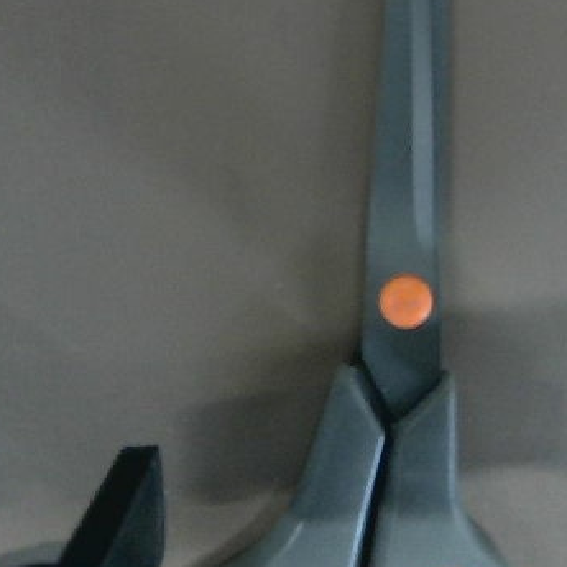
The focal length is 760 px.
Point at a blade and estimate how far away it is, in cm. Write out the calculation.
Pixel: (401, 357)
Edge pixels: (377, 130), (443, 132)
Apparent size = sqrt((443 - 377)^2 + (132 - 130)^2) = 66 px
True size: about 1.3 cm
Depth = focal length * true size / apparent size = 760 * 1.3 / 66 = 15.0 cm
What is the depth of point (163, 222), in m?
0.143
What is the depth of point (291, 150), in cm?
14.3
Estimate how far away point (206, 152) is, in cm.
14.1
